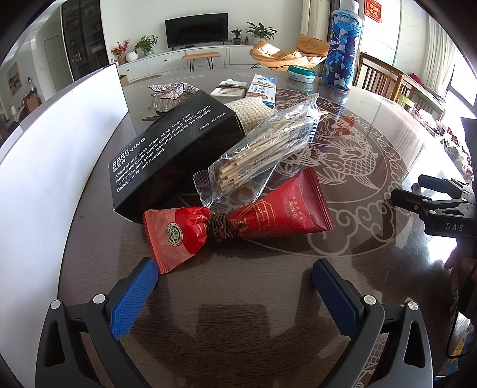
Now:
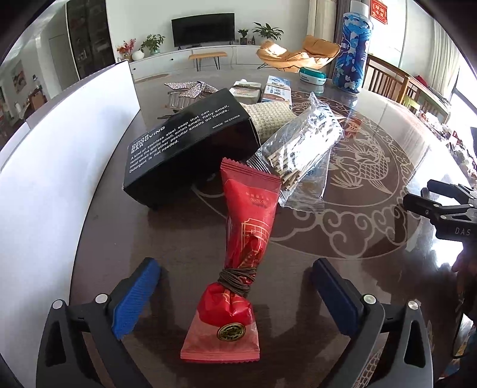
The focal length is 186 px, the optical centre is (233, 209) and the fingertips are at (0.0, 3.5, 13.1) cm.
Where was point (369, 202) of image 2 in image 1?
[353, 198]
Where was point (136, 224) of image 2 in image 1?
[124, 225]
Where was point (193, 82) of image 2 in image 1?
[175, 84]
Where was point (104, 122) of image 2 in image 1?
[92, 125]
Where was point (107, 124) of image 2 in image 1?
[94, 127]
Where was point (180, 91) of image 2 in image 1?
[163, 93]
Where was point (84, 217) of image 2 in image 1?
[72, 218]
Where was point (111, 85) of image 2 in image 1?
[99, 89]
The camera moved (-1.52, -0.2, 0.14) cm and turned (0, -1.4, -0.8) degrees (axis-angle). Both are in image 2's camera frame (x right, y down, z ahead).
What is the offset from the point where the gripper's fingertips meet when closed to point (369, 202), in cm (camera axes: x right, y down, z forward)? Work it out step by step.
Same point in image 1: (353, 198)
Lens distortion: too large to triangulate
Estimated depth ≈ 15.2 cm
Right of the camera ≈ 13.8 cm
Down from the camera ≈ -0.7 cm
From the fingertips = (right, down, depth) - fingertips = (13.8, -0.7, 15.2) - (0.0, 3.5, 13.1) = (13.8, -4.2, 2.1) cm
Between the fingers? no
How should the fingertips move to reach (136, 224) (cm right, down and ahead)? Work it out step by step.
Same point in image 1: (124, 225)
Lens distortion: too large to triangulate
Estimated depth ≈ 14.1 cm
Right of the camera ≈ -8.1 cm
Down from the camera ≈ 1.3 cm
From the fingertips = (right, down, depth) - fingertips = (-8.1, 1.3, 14.1) - (0.0, 3.5, 13.1) = (-8.1, -2.2, 1.0) cm
Between the fingers? no
